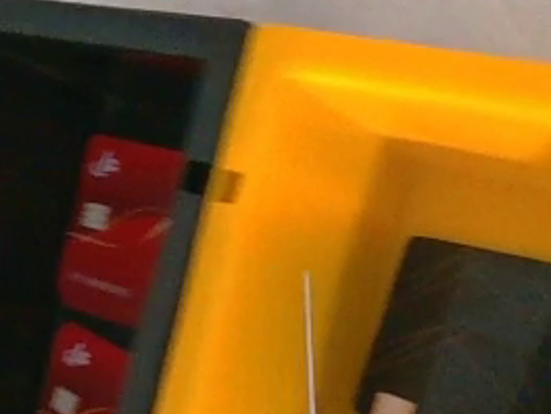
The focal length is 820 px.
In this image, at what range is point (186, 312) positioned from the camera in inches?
7.00

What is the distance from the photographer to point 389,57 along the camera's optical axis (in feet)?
0.535

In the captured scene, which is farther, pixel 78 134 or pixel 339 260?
pixel 78 134

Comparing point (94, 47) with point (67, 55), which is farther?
point (67, 55)

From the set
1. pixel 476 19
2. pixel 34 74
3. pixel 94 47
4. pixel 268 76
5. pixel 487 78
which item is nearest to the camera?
pixel 487 78

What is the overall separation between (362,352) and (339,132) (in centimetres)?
6.8

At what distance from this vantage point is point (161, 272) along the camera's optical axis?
0.184 metres

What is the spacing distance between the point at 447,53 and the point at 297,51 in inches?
1.26

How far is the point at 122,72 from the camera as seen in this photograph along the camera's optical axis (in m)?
0.252

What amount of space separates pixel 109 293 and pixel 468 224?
12.7 cm

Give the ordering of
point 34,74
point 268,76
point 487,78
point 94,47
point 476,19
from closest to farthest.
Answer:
point 487,78 → point 268,76 → point 94,47 → point 476,19 → point 34,74

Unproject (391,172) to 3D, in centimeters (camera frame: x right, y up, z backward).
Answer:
(3.1, 0.9, -22.3)

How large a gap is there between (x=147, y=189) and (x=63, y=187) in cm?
3.3

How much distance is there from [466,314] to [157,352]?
3.43 inches

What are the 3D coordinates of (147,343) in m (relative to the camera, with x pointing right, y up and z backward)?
(-0.029, -0.031, -0.183)

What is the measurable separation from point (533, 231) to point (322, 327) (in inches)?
2.42

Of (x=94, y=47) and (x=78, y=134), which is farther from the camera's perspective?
(x=78, y=134)

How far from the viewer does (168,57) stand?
0.197 meters

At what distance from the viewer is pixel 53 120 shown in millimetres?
280

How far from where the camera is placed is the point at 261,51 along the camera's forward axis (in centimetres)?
17.8

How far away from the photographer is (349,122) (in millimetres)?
198

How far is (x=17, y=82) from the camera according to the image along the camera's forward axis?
10.40 inches

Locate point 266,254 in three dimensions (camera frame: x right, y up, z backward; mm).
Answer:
(-2, -11, -184)
